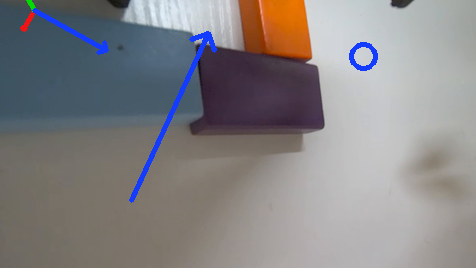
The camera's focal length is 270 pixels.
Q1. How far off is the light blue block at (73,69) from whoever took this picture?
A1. 77 millimeters

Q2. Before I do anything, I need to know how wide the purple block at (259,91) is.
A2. 31 millimeters

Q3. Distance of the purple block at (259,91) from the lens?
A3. 112 millimeters

